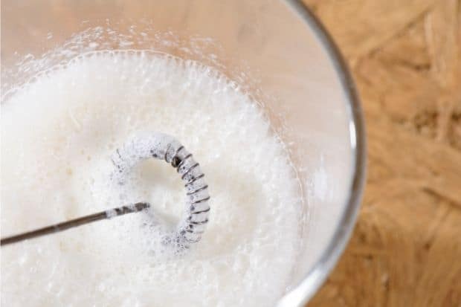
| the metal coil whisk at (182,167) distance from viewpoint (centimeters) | 20.4 |
